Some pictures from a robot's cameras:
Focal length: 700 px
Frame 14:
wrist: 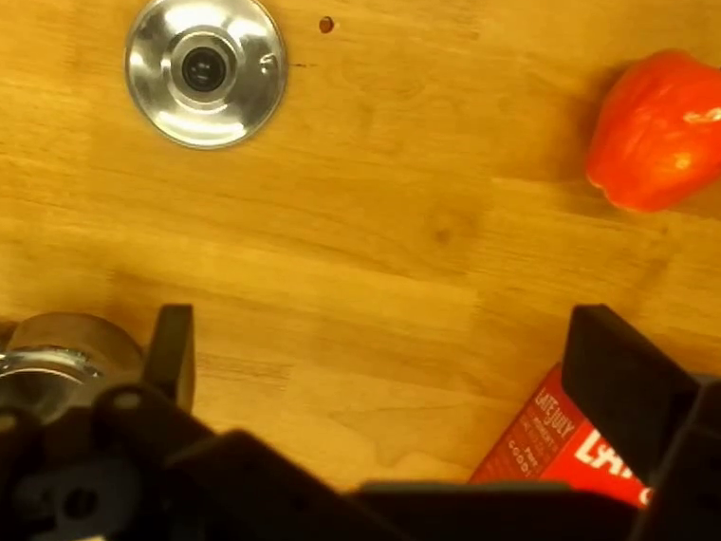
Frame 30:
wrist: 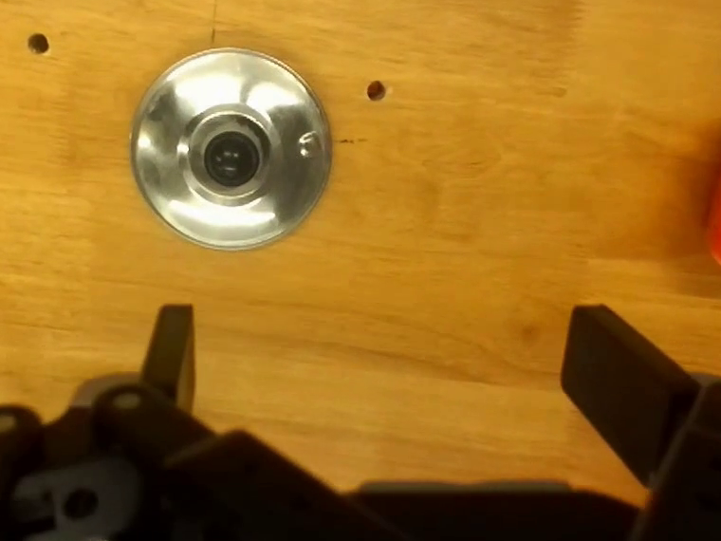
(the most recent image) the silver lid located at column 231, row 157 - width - 0.093 m.
